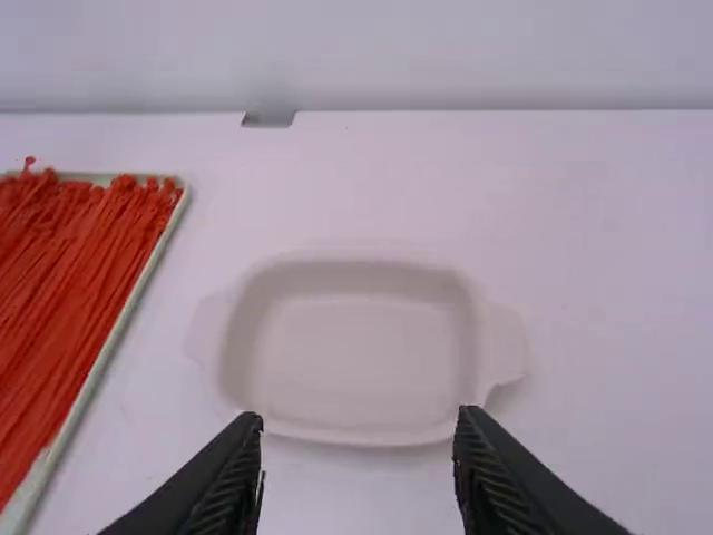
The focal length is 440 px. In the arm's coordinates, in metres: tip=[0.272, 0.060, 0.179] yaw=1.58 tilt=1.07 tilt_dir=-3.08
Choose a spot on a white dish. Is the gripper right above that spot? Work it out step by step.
White dish: at (358, 347)
Where the gripper would land: (399, 528)
Error right in the picture: about -0.025 m
Error up in the picture: about 0.124 m
Picture right, in the arm's axes = (cos(yaw), sin(yaw)) = (cos(1.58), sin(1.58)) = (-0.009, 1.000)
Picture up, in the arm's axes = (-sin(yaw), cos(yaw)) = (-1.000, -0.009)
Move = error right * picture right + error up * picture up = -0.025 * (-0.009, 1.000) + 0.124 * (-1.000, -0.009) = (-0.124, -0.026) m
Target = tip + move = (0.272, 0.060) + (-0.124, -0.026) = (0.148, 0.034) m
Distance to move = sqrt((-0.124)^2 + (-0.026)^2) = 0.127 m
Lined up (within 0.02 m)? 0.127 >= 0.02, so no
